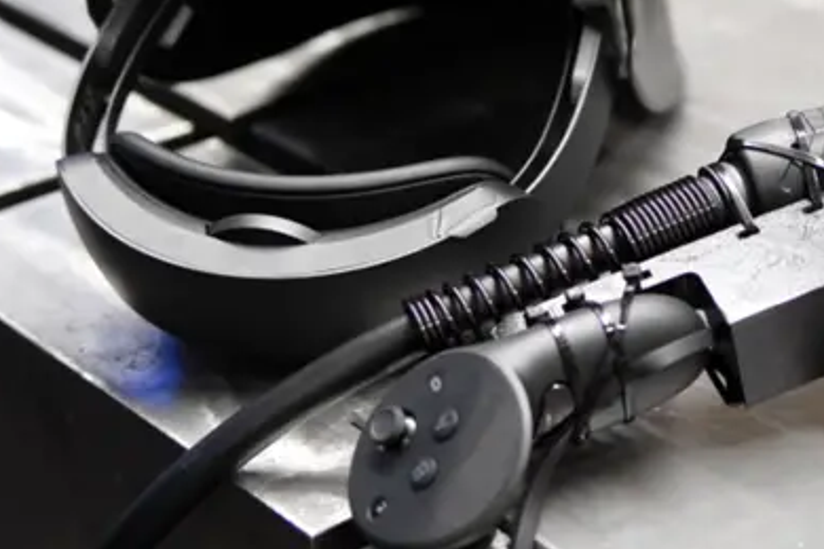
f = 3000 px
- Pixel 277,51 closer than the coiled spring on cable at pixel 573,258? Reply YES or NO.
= NO
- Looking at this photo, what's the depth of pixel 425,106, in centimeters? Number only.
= 126.0
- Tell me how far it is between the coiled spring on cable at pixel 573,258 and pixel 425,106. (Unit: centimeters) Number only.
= 25.2
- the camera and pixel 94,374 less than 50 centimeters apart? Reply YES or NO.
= NO
